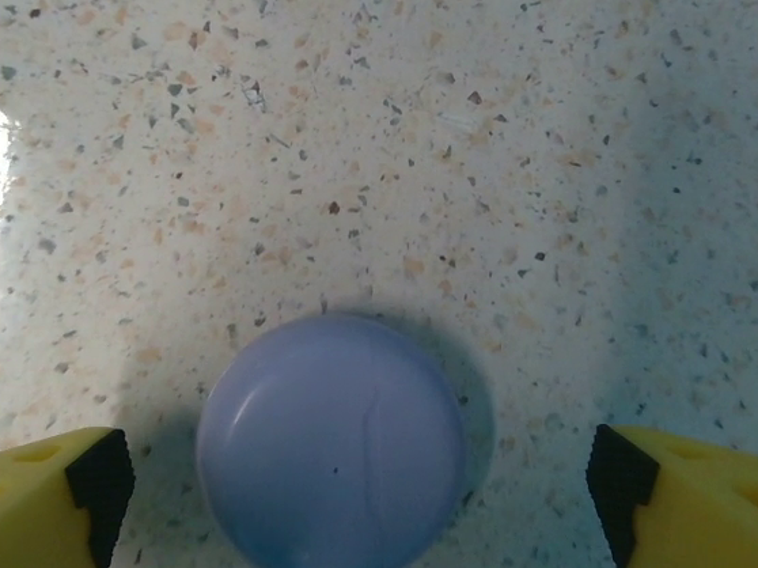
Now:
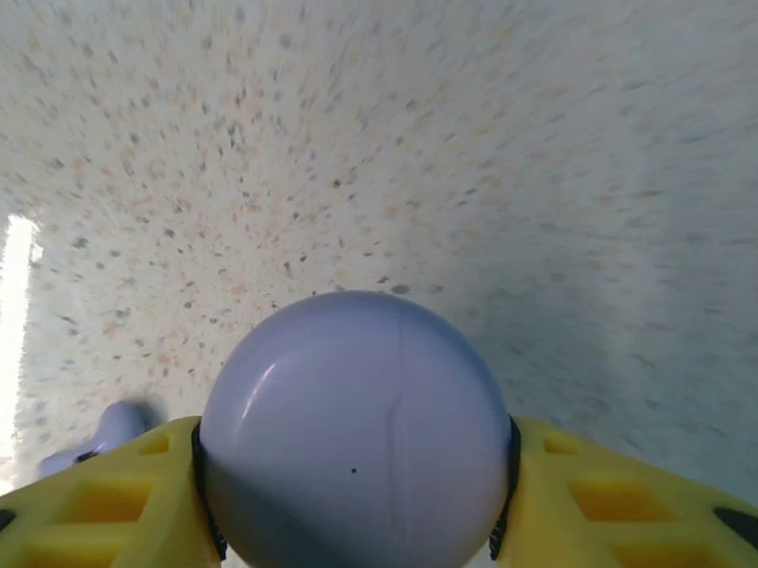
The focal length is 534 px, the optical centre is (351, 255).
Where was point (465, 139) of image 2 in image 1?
[549, 170]
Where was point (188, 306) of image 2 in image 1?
[60, 370]
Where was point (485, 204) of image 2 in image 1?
[559, 280]
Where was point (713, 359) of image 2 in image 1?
out of view
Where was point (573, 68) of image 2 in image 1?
[738, 85]
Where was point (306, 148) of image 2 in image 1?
[294, 141]
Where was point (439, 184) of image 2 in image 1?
[495, 236]
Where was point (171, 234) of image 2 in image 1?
[49, 248]
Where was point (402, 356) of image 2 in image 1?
moved
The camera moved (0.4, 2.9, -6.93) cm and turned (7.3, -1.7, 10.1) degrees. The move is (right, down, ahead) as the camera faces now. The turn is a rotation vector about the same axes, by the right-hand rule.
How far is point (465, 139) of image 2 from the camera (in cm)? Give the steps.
In image 1: (549, 170)
Lens distortion: small
Without the rotation = (549, 170) rotated by (-7.3, 1.7, -10.1) degrees = (552, 203)
Parallax in x = 552 - 465 = 87 px
Pixels from centre = 552 - 351 = 201 px
Depth = (focal length * move right - pixels from centre * move ahead) / parallax = (534 * 0.4 - 201 * (-6.93)) / 87 = (213.6 - (-1392.93)) / 87 = 1606.53 / 87 = 18.5 cm
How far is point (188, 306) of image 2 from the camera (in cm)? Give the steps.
In image 1: (60, 370)
Lens distortion: small
Without the rotation = (60, 370) rotated by (-7.3, 1.7, -10.1) degrees = (100, 491)
Parallax in y = 491 - 306 = 185 px
Pixels from centre = 491 - 255 = 236 px
Depth = (focal length * move down - pixels from centre * move ahead) / parallax = (534 * 2.9 - 236 * (-6.93)) / 185 = (1548.6 - (-1635.48)) / 185 = 3184.08 / 185 = 17.2 cm
